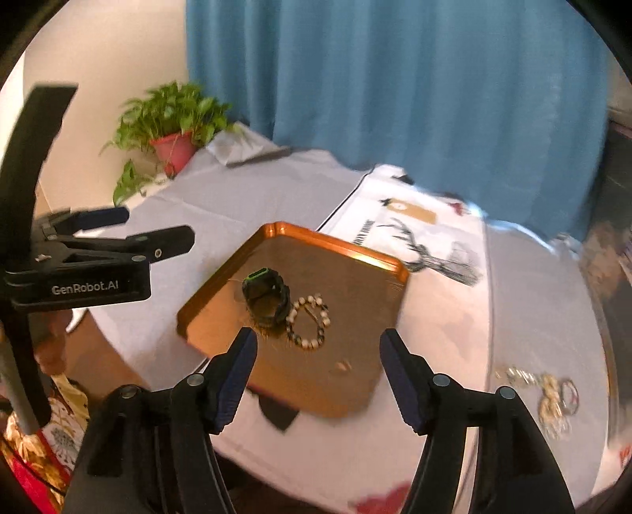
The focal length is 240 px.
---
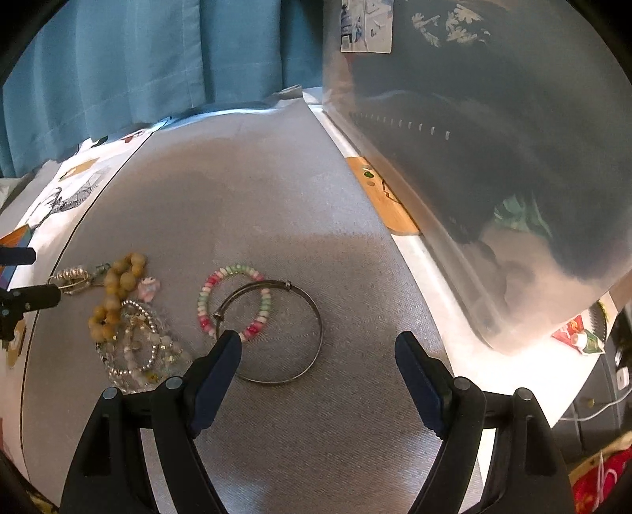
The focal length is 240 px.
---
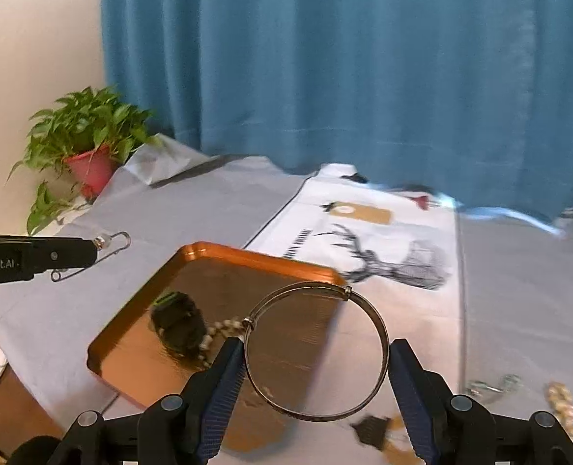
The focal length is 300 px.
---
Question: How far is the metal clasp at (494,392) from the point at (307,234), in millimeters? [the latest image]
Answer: 353 mm

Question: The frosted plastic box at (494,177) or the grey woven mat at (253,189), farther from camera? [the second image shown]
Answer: the grey woven mat

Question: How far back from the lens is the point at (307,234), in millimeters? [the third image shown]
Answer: 486 mm

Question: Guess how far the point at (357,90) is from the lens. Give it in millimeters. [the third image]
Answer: 580 mm

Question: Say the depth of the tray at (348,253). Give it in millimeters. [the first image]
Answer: 385 mm

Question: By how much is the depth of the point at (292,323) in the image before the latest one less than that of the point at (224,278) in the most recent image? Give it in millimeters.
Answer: 266 mm

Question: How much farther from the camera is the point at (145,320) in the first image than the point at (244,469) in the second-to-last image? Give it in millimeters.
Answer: 196 mm

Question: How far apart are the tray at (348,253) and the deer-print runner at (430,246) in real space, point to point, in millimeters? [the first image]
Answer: 160 mm

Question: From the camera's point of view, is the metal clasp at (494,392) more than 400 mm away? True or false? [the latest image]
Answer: false

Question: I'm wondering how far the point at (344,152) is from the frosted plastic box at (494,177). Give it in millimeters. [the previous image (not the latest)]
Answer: 242 mm

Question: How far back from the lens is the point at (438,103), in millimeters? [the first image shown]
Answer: 386 mm

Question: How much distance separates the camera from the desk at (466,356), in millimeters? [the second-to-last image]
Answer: 137 mm

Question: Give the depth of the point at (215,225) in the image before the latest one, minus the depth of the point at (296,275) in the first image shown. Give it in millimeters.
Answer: -161 mm

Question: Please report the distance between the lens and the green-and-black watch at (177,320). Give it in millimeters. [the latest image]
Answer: 319 mm

